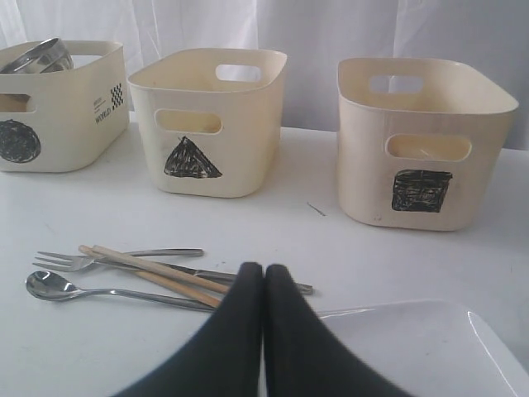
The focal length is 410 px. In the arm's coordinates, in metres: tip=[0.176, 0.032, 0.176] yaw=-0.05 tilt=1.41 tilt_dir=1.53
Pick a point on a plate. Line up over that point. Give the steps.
Plate: pixel (413, 348)
Spot straight below the gripper: below the picture
Offset right in the picture ≈ 0.113 m
Offset up in the picture ≈ 0.124 m
Picture right, in the arm's axes = (cos(yaw), sin(yaw)) = (cos(-0.05), sin(-0.05)) = (0.999, -0.050)
Picture up, in the arm's axes = (-sin(yaw), cos(yaw)) = (0.050, 0.999)
Move = offset right × picture right + offset up × picture up = 0.113 × (0.999, -0.050) + 0.124 × (0.050, 0.999) = (0.119, 0.118) m
Target = tip + move = (0.176, 0.032) + (0.119, 0.118) = (0.295, 0.150) m
Distance to move = √(0.119² + 0.118²) = 0.168 m
Lined up before moving (within 0.02 m)? 0.168 ≥ 0.02, so no
